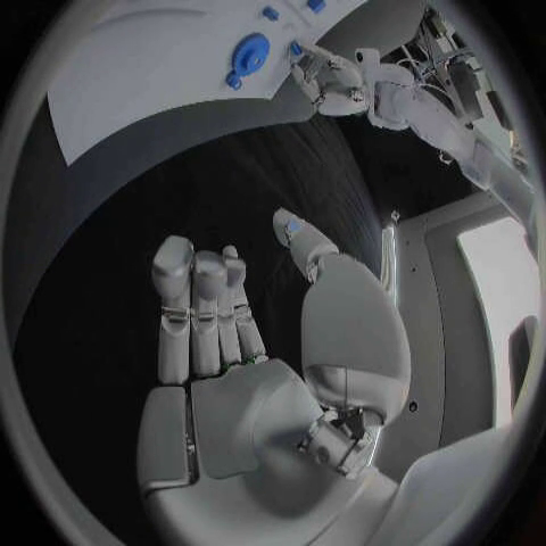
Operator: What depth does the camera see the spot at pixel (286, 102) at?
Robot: 35.5 centimetres, roughly.
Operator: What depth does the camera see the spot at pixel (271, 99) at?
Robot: 29.7 centimetres, roughly.
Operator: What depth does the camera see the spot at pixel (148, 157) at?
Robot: 18.6 centimetres, roughly.
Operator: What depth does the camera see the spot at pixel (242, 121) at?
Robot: 31.6 centimetres, roughly.
